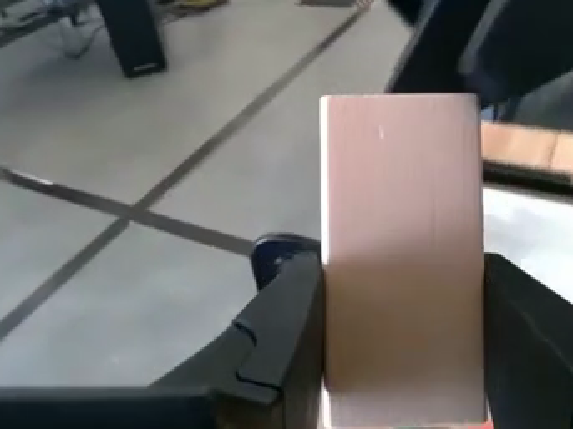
pixel [211, 174] camera depth ... 2397 mm
the plain tan block located at [396, 252] camera depth ... 100 mm
pixel [248, 2] camera depth ... 4167 mm
pixel [542, 324] camera depth ... 72 mm
pixel [157, 358] camera depth ... 1651 mm
